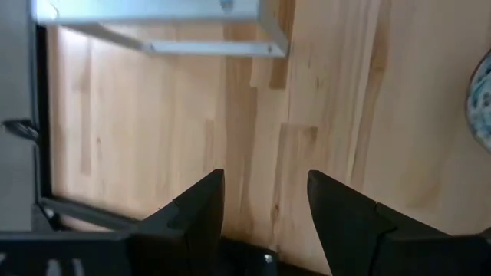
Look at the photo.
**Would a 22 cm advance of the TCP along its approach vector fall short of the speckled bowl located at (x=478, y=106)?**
No

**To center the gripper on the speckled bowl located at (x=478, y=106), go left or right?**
Confirmed: right.

